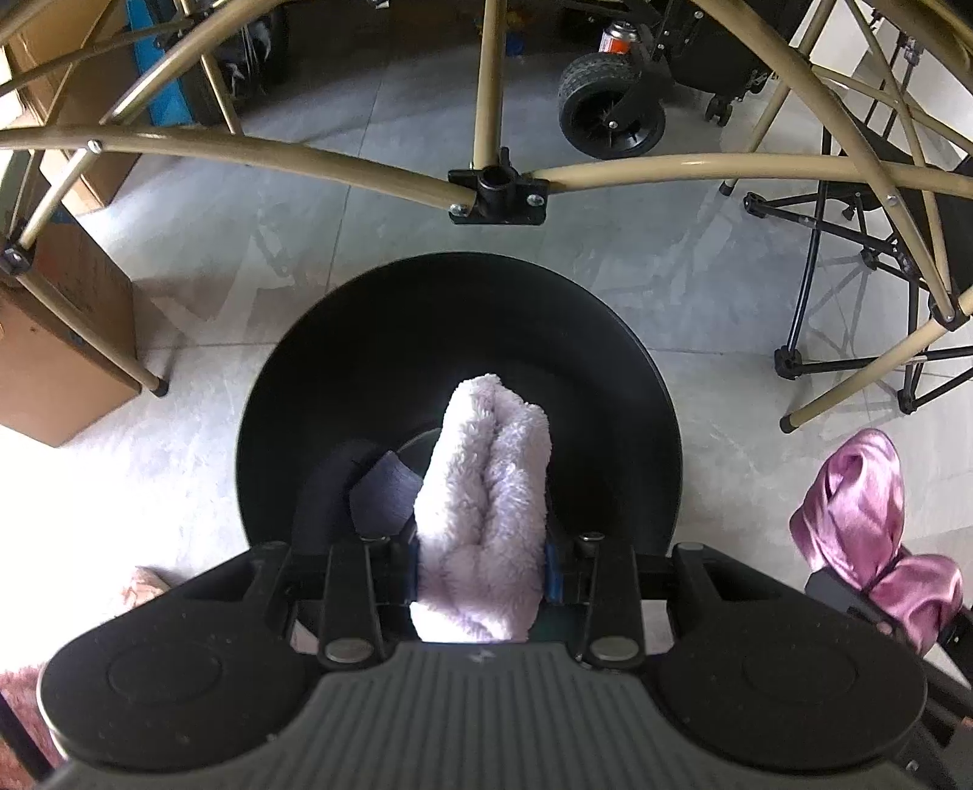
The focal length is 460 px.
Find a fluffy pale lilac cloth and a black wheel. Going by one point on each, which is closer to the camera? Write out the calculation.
Fluffy pale lilac cloth: pixel (487, 499), depth ≈ 12.7 cm
Black wheel: pixel (612, 116), depth ≈ 56.0 cm
Compare the depths: 12.7 < 56.0
Closer to the camera: fluffy pale lilac cloth
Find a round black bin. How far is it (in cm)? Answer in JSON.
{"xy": [426, 329], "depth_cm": 28.6}
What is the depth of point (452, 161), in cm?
63.1
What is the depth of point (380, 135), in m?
0.652
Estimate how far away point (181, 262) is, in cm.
55.7
